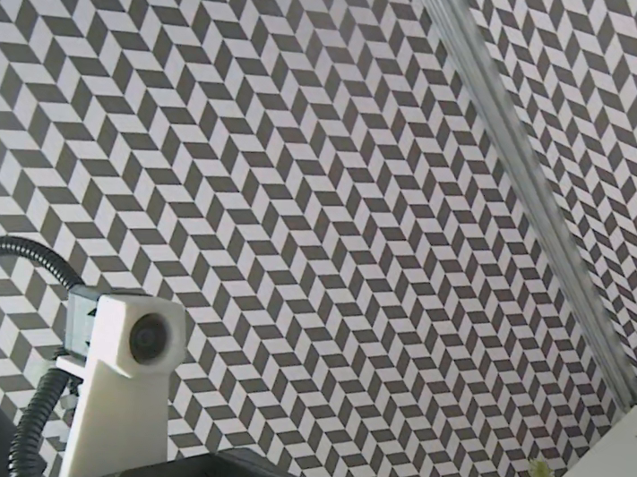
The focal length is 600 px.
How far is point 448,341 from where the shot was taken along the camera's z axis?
2.640 ft

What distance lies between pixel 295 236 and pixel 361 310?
12.2 centimetres

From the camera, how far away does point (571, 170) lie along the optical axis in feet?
2.411

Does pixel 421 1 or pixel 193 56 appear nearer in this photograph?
pixel 193 56

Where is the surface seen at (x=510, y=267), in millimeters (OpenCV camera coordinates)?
(270, 42, 839)

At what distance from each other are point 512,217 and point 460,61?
205 mm

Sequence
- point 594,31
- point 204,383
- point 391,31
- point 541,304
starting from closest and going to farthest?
point 594,31 → point 204,383 → point 391,31 → point 541,304

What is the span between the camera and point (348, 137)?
756 mm

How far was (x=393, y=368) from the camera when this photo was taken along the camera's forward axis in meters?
0.776

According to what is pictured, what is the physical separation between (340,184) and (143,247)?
243 millimetres

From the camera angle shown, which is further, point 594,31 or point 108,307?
point 594,31

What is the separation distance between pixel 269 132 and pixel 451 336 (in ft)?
1.137

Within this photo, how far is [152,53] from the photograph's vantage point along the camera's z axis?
0.685 metres

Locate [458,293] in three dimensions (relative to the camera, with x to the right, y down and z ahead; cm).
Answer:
(19.2, 7.3, 81.0)

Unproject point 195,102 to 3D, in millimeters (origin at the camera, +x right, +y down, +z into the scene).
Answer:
(-132, -133, 699)

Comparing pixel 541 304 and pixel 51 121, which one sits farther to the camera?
pixel 541 304

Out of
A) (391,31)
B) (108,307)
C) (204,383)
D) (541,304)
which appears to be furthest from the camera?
(541,304)

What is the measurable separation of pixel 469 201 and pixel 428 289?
0.122m

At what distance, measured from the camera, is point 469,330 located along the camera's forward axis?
0.818m

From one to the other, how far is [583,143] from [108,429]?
2.026 feet

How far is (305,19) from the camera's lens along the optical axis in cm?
74.0

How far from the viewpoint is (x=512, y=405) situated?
84.3 cm

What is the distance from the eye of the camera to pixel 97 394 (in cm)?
25.3
